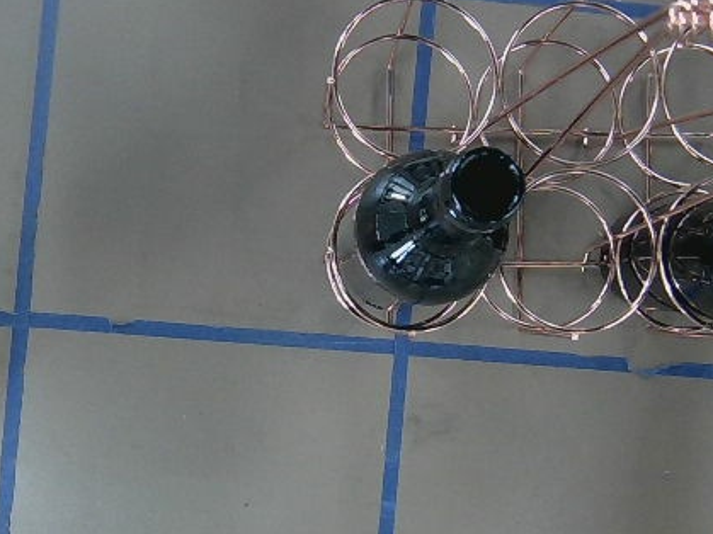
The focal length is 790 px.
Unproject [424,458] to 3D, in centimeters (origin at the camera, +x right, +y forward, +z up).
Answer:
(4.5, 51.2, -12.6)

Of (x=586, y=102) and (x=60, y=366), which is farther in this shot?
(x=586, y=102)

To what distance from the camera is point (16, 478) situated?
0.494 metres

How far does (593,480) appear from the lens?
519mm

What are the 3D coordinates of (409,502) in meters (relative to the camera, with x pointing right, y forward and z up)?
(0.035, 0.509, -0.155)

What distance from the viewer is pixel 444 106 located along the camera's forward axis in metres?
0.528

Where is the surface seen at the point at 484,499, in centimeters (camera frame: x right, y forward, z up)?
(8.5, 51.3, -15.4)

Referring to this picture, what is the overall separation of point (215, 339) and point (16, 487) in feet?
0.515

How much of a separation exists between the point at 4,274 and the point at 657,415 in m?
0.438

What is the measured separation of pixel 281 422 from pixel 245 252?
0.371 feet

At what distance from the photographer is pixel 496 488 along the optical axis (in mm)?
514

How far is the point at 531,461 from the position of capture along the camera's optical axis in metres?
0.516

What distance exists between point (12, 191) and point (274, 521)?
10.65 inches

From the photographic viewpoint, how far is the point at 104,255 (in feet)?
1.663

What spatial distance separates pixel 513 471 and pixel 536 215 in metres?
0.172

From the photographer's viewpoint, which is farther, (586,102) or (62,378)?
(586,102)

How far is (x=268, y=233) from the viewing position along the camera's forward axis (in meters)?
0.515

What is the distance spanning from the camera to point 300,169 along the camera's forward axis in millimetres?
519

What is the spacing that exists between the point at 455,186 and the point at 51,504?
1.209 feet

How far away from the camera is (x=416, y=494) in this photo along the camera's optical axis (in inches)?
20.07
